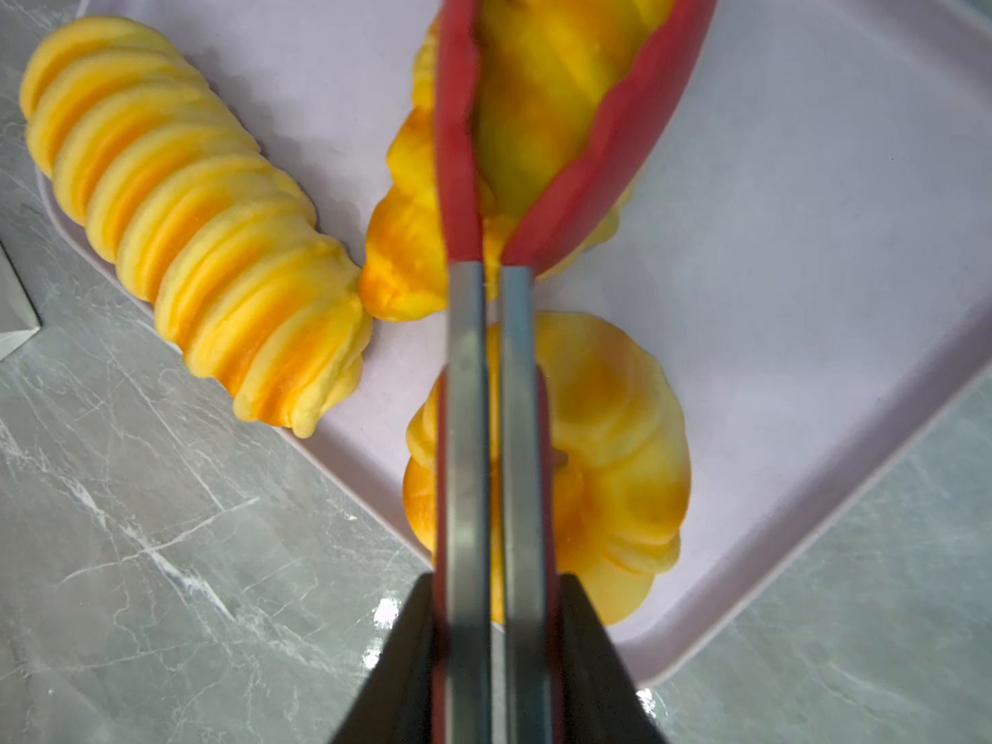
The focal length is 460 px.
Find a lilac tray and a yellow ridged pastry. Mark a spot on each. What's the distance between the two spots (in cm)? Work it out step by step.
Lilac tray: at (869, 215), depth ~ 13.5 cm
Yellow ridged pastry: at (198, 220), depth ~ 14.1 cm
Difference in the image plane ~ 20.2 cm
Depth difference = 14.1 - 13.5 = 0.6 cm
Straight-line distance = sqrt(difference in the image plane**2 + depth difference**2) = sqrt(20.2**2 + 0.6**2) = 20.2 cm
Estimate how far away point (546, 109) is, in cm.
10.3
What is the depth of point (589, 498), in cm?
11.8
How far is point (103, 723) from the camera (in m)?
0.251
